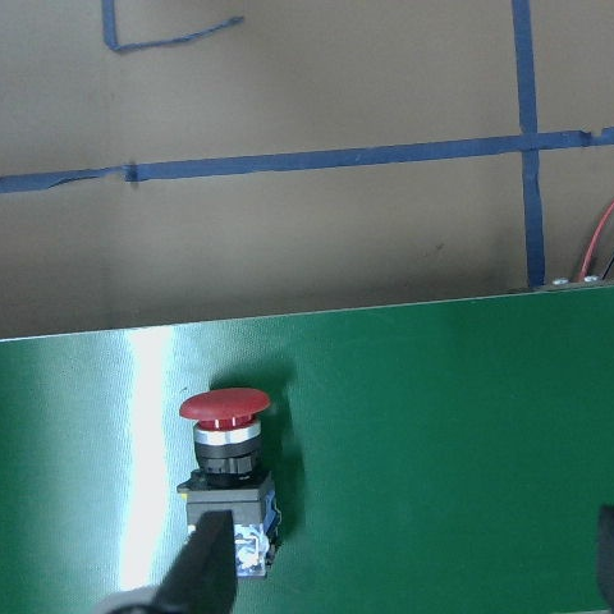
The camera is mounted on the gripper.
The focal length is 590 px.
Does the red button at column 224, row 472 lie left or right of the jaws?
left

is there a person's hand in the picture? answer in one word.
no

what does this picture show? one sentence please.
a red mushroom-shaped push button on a dark switch body sits on a green surface, next to a brown surface marked with blue tape, with dark gripper fingers at the bottom and right edges.

